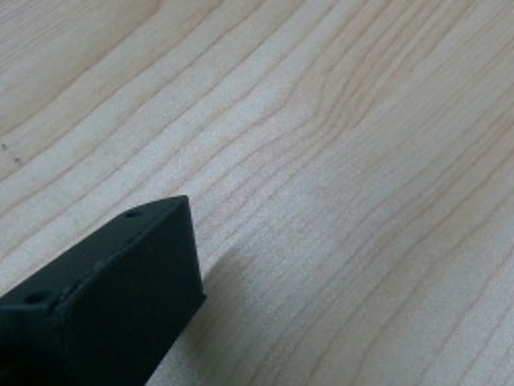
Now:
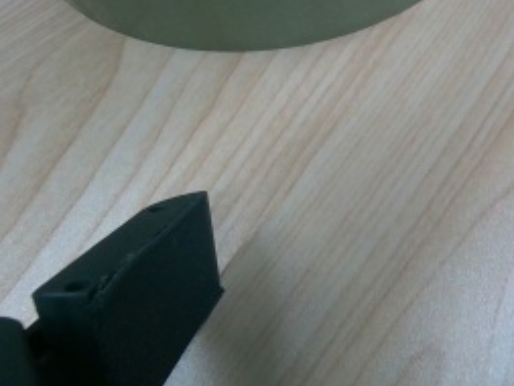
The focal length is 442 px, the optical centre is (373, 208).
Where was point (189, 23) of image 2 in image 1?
out of view
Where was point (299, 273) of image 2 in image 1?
[509, 36]
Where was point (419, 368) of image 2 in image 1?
out of view
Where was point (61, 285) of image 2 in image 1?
on the gripper
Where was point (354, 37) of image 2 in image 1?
out of view
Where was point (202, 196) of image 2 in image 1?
on the gripper
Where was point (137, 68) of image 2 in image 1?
out of view
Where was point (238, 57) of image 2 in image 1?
out of view
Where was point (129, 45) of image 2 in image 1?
out of view
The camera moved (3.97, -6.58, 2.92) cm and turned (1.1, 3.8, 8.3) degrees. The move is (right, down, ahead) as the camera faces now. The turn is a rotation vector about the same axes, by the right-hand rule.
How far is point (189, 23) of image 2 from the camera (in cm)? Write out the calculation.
Same point in image 1: out of view, so can't triangulate
Estimated depth ≈ 11.8 cm
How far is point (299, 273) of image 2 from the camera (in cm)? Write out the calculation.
Same point in image 1: (509, 36)
Lens distortion: small
Corrected for the turn = (509, 36) rotated by (-1.1, -3.8, -8.3) degrees = (452, 33)
Parallax in y = 33 - 273 = -240 px
Pixels from centre = 33 - 208 = -175 px
Depth = (focal length * move down - pixels from centre * move ahead) / parallax = (442 * (-6.58) - (-175) * 2.92) / (-240) = (-2908.36 - (-511)) / (-240) = -2397.36 / (-240) = 10.0 cm
